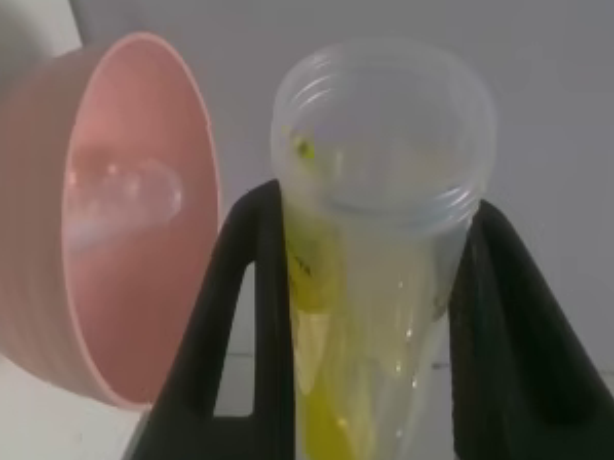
(1) Which one is deeper in the image, the surface at [64, 368] or the surface at [590, 228]?
Solution: Farther: the surface at [590, 228]
(2) please estimate depth for the surface at [62, 432]
Roughly is fine.
Solution: It's about 13in away.
(3) How far away does the surface at [138, 159] sit from the point where this was shot? Roughly is fine.
Solution: Around 12in.
(4) Report the point-to-point distance between the surface at [138, 159] and the surface at [196, 19]. Roughly is fine.
Solution: The distance is about 3in.
(5) If I drew a straight line from the surface at [148, 278] to the surface at [590, 228], how long would it be? Roughly is fine.
Solution: roughly 10in
(6) How far off is the surface at [432, 42] from whoever took this picture? Roughly is fine.
Solution: That's 13in.
